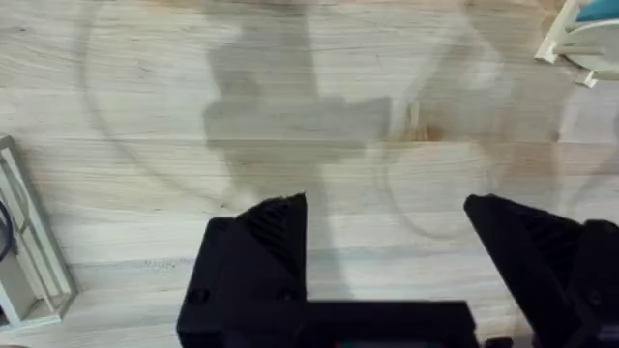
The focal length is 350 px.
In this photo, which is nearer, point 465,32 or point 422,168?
point 465,32

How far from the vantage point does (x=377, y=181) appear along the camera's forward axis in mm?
417

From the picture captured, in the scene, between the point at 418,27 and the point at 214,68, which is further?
the point at 418,27

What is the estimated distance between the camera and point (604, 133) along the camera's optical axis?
45.6cm

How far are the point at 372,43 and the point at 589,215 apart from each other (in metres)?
0.410

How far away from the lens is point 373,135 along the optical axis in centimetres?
39.6

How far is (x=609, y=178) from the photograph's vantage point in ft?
1.587

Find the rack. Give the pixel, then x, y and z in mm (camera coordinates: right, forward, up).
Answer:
(571,43), at (273, 364, 138)

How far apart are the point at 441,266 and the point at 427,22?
0.310 metres

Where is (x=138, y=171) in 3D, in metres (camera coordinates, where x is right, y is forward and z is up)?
(-0.172, 0.360, 0.006)

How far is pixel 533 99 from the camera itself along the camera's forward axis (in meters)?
0.418

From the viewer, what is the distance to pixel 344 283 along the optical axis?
46.1 cm

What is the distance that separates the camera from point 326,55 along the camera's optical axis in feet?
1.167

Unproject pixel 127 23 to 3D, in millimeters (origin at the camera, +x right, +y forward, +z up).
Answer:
(-160, 313, 137)

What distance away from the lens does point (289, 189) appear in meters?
0.400

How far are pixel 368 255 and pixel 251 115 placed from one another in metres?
0.232

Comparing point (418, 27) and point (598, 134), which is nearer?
point (418, 27)

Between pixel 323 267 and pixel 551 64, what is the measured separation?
1.182 feet
